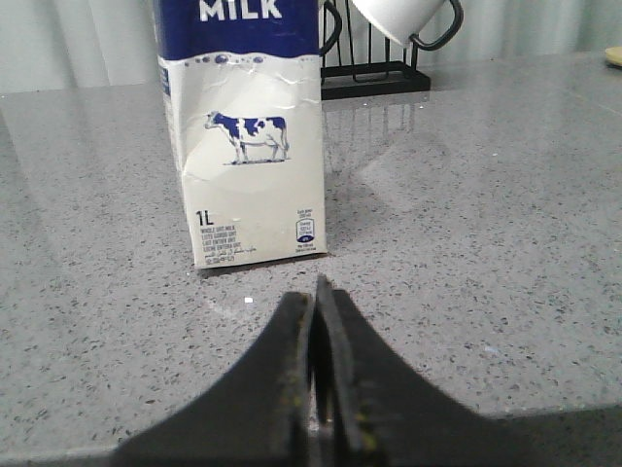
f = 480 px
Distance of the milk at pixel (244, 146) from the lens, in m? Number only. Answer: 0.235
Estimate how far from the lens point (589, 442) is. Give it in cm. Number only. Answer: 17.2
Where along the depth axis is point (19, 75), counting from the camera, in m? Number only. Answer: 0.706
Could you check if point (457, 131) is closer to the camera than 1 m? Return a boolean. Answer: true
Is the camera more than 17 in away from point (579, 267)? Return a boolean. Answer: false
